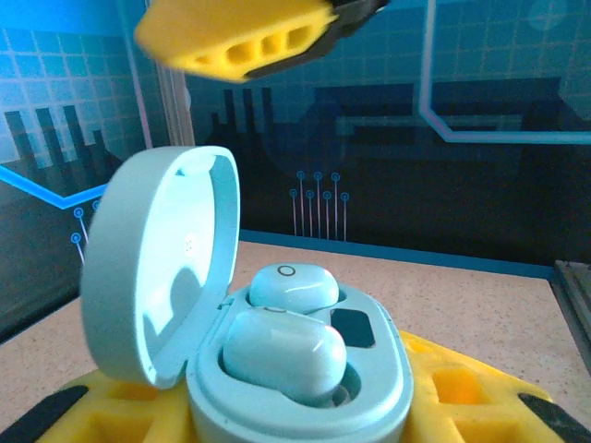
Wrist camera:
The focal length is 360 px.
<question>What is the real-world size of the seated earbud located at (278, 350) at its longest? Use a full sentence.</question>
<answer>The longest visible dimension of the seated earbud located at (278, 350) is 2 cm.</answer>
